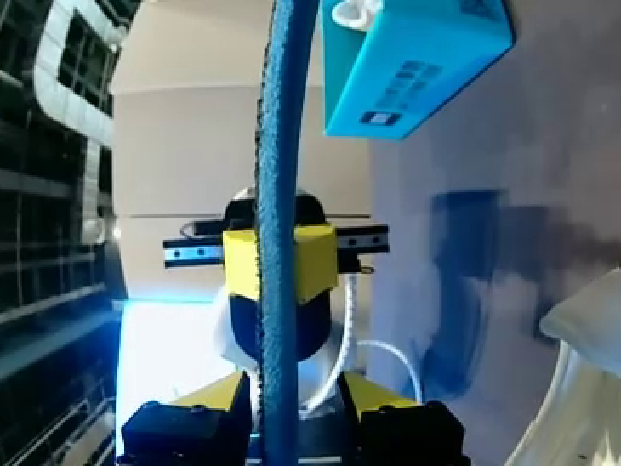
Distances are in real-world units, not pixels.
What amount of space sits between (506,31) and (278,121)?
1.066 feet

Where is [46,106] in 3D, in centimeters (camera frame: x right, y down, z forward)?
(-396.3, -196.6, 410.3)

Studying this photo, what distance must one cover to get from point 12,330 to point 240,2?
5265 mm

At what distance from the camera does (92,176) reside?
5.69m

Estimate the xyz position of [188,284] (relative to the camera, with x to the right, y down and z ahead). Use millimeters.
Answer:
(-678, 287, 1893)

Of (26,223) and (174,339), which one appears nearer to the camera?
(174,339)

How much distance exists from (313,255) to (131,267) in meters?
2.01

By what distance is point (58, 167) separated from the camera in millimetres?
4754

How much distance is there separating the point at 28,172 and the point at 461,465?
19.391ft

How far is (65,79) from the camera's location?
4.39m

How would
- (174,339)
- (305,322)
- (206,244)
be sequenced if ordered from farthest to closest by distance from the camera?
(174,339) > (305,322) > (206,244)

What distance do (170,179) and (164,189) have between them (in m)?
0.07

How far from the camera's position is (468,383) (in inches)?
14.87

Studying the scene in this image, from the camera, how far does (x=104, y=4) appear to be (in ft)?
15.15

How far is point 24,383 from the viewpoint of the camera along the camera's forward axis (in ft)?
12.79

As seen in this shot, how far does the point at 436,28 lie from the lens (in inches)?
10.87

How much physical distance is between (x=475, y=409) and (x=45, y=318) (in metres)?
6.21

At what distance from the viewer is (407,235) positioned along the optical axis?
0.61 m

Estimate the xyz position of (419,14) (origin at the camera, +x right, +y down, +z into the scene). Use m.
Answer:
(0.098, -0.193, 0.265)

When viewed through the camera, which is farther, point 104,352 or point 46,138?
point 104,352

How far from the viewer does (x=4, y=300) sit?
12.021 ft

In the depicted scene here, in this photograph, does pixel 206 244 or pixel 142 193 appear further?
pixel 142 193

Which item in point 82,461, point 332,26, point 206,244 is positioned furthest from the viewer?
point 82,461
